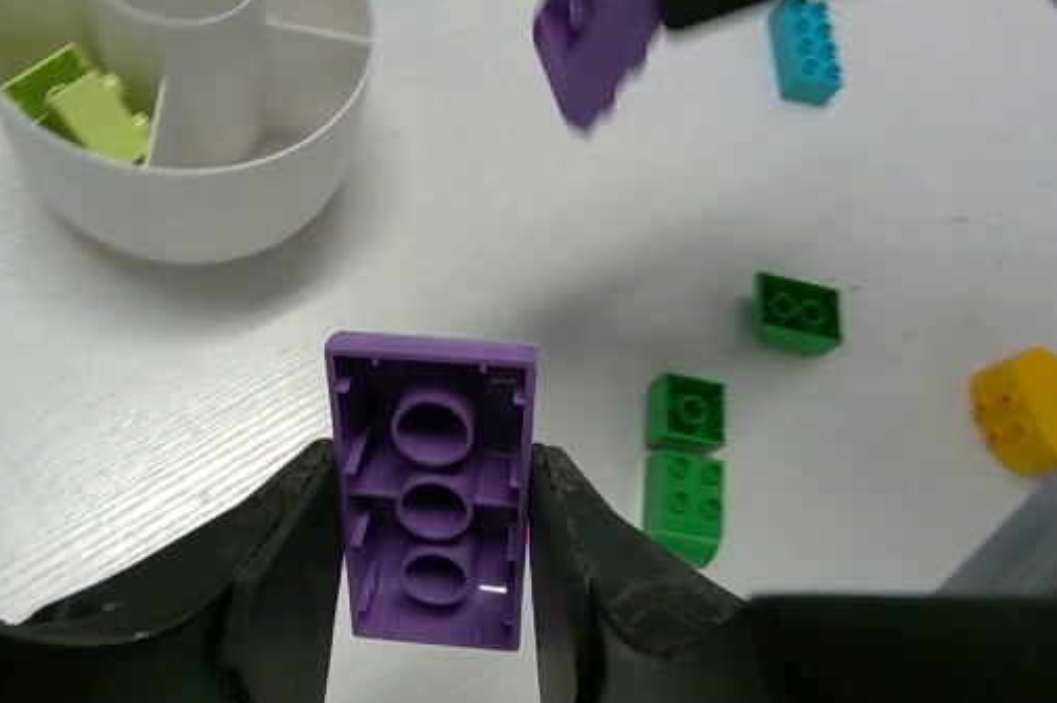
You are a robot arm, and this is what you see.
Moving the purple brick located at x=434, y=413 over to the bright green lego located at x=798, y=316 requires a horizontal shift in the frame to the right.
The depth of the bright green lego located at x=798, y=316 relative to the purple brick located at x=434, y=413, from the camera's perspective: farther.
